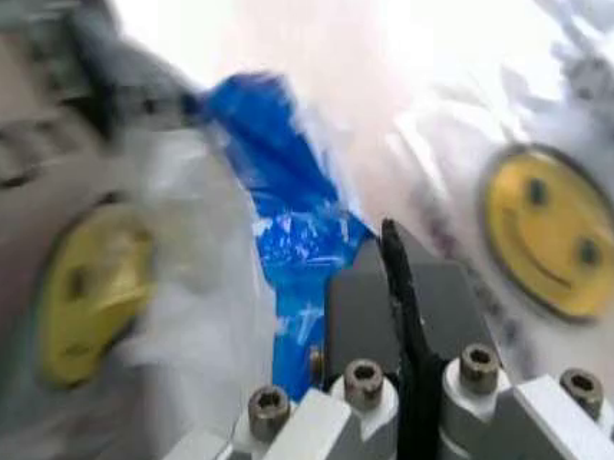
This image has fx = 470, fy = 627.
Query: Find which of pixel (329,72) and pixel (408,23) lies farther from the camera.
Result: Pixel (329,72) is the farther one.
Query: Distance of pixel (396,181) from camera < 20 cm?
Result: no
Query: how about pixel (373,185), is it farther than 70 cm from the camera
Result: no
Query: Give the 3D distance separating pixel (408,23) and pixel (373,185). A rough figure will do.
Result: ~13 cm
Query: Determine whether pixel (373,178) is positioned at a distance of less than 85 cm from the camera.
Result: yes
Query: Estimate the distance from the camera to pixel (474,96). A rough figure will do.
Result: The camera is 42 cm from pixel (474,96).
